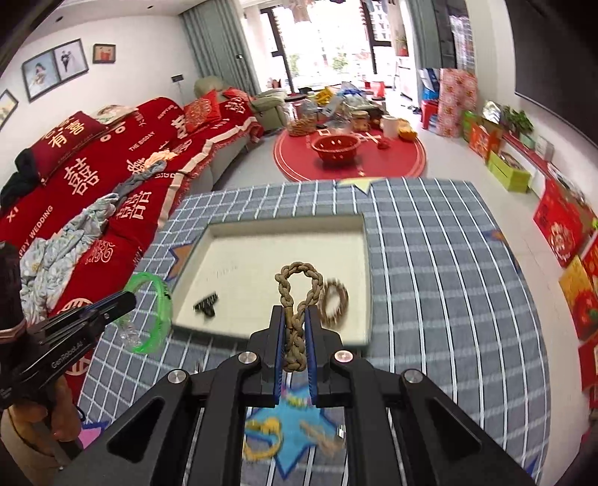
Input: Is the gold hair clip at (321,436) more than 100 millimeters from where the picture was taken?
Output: Yes.
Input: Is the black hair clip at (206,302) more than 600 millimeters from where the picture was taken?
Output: No.
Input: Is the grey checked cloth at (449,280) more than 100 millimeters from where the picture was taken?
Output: Yes.
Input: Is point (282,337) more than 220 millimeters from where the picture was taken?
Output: No.
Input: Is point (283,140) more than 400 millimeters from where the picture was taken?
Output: Yes.
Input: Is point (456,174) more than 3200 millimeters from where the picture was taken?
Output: No.
